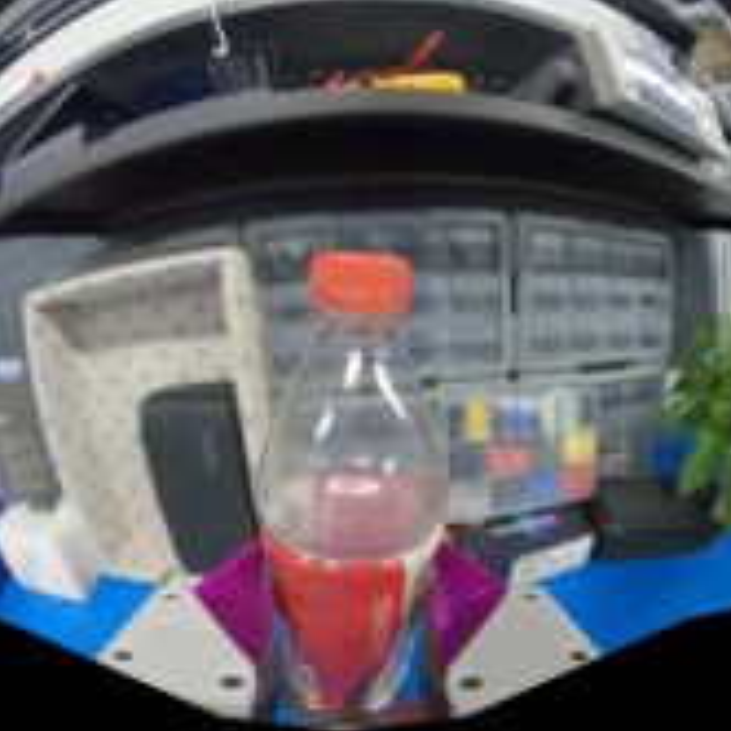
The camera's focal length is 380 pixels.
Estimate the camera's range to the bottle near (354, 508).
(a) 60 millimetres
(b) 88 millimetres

b

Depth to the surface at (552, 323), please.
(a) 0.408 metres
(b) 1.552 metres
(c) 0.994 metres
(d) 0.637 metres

a

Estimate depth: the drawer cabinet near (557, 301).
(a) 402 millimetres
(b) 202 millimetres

a

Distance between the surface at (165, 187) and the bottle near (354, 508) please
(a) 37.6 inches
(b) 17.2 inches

b

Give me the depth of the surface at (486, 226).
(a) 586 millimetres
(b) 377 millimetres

b

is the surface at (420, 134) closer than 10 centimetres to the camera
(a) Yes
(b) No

b

